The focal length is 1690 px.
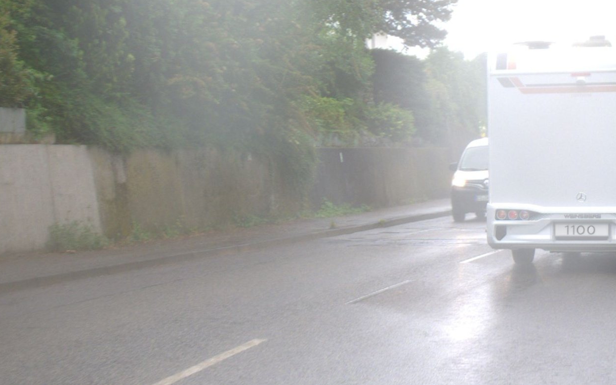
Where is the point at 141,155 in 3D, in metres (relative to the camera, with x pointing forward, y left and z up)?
(26.92, 2.65, 0.58)

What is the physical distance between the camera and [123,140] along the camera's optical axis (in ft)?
85.9

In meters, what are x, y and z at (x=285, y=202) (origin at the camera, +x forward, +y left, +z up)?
(33.74, 0.44, -0.21)

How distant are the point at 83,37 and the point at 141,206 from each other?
2862 mm

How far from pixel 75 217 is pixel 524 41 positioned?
7283mm

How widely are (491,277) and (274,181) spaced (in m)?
14.6

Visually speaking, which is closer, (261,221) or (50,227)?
(50,227)

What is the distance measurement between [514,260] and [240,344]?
683cm

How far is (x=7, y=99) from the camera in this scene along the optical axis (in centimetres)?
2364

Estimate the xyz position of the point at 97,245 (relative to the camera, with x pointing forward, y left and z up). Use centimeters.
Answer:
(2448, 304, -76)

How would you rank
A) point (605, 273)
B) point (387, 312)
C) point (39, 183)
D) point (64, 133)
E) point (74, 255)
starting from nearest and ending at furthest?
point (387, 312)
point (605, 273)
point (74, 255)
point (39, 183)
point (64, 133)

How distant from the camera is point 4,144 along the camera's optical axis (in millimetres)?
22467

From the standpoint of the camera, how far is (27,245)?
74.3 feet

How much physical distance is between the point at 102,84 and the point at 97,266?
650 centimetres

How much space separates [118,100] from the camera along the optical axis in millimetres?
26005

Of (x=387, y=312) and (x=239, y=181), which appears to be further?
(x=239, y=181)

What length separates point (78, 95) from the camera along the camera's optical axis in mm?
25527

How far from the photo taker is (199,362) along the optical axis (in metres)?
12.0

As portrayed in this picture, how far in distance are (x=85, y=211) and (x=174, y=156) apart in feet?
13.0

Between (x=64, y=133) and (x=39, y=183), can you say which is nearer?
(x=39, y=183)

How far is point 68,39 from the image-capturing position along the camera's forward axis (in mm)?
25487

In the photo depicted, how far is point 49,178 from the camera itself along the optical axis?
930 inches

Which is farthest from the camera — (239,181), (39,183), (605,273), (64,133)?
(239,181)
